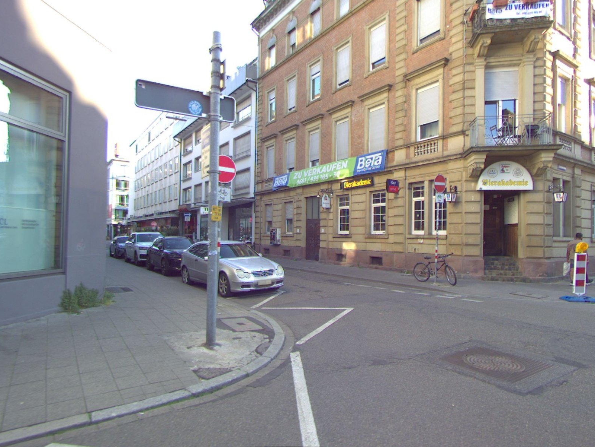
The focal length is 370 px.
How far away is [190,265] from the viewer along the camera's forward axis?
11260 millimetres

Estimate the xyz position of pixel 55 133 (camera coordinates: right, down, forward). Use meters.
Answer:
(-4.23, -1.51, 6.29)

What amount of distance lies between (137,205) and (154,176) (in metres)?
11.9

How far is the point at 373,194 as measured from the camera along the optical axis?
2114cm

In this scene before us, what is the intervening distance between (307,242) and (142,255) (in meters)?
9.28

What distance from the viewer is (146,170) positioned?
182 feet

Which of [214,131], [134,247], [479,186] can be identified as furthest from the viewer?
[134,247]

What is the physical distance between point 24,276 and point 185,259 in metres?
5.90

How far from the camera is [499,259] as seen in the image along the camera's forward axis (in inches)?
553

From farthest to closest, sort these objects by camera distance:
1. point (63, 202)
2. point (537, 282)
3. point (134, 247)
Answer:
point (134, 247)
point (537, 282)
point (63, 202)

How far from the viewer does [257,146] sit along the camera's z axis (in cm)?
2683

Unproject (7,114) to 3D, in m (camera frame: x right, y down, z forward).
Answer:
(-4.35, -1.57, 5.38)

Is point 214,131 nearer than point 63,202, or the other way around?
point 214,131

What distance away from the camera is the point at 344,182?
18886mm

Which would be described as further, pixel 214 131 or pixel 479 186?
pixel 479 186

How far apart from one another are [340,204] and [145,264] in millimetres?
10160

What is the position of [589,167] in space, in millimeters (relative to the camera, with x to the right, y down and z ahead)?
(12531, -2314, 16143)

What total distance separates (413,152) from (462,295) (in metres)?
7.57

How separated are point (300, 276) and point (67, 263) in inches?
316

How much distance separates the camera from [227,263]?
28.4ft

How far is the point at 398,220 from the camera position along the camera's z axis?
52.7 feet

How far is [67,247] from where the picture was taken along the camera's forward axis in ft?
21.5
